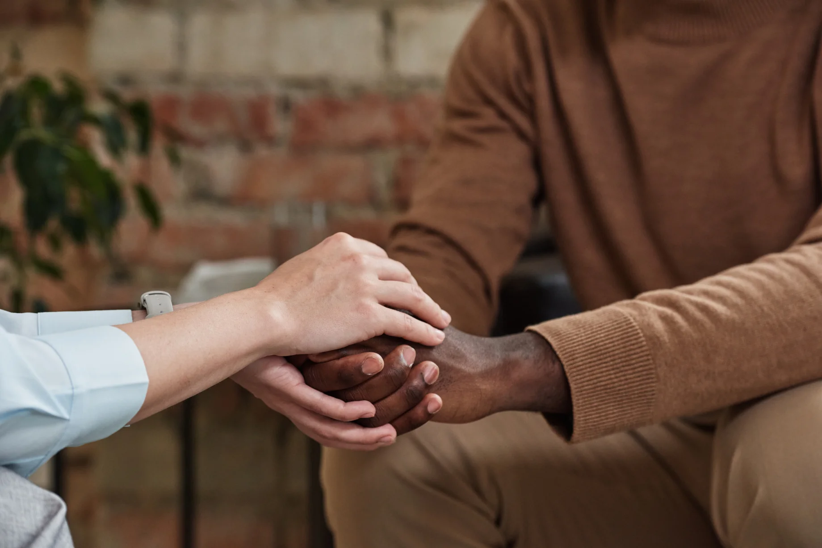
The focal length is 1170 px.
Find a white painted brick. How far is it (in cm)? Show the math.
Location: (328, 43)
Edges: (272, 43), (381, 45)
Span in the image = sqrt((381 - 272)**2 + (45 - 43)**2) = 109 px
Physical span ~ 18.0 cm
Distance = focal length * physical span / span in the image = 1170 * 18.0 / 109 = 193.2 cm
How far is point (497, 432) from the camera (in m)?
1.302
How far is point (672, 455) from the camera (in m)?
1.305
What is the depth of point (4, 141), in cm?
145.0
